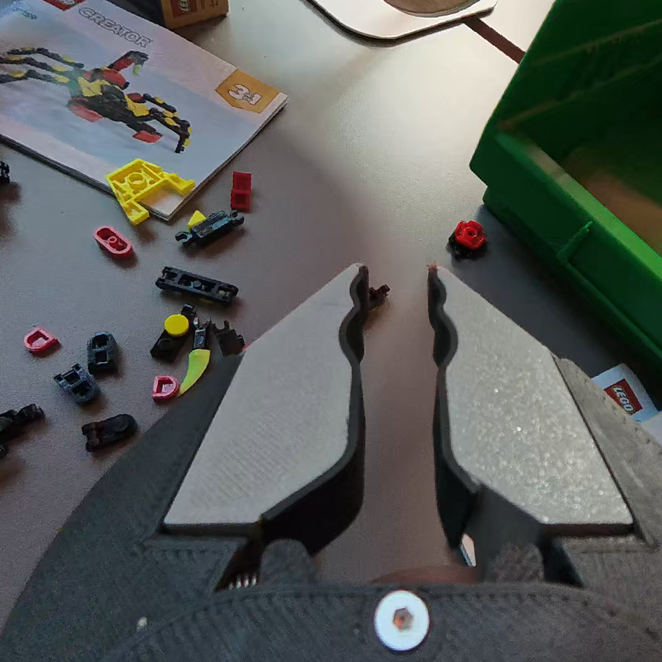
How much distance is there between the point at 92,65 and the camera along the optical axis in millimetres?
236

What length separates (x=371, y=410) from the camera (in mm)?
174

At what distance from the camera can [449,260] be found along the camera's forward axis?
0.21 meters

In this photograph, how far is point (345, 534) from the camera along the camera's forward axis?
6.03 inches

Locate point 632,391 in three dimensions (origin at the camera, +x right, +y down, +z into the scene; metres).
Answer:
(0.140, 0.028, 0.187)

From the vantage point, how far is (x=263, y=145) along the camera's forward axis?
23.1 cm

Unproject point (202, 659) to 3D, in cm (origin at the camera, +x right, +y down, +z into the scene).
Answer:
(-1.2, 3.4, 5.1)

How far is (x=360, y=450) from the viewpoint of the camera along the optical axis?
78 millimetres

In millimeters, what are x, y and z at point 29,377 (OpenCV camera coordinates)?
(-95, 15, 167)

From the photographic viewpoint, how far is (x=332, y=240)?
0.21 m

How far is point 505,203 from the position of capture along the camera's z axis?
0.20m

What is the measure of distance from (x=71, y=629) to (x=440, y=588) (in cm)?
4.3

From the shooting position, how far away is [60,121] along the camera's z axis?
217 mm
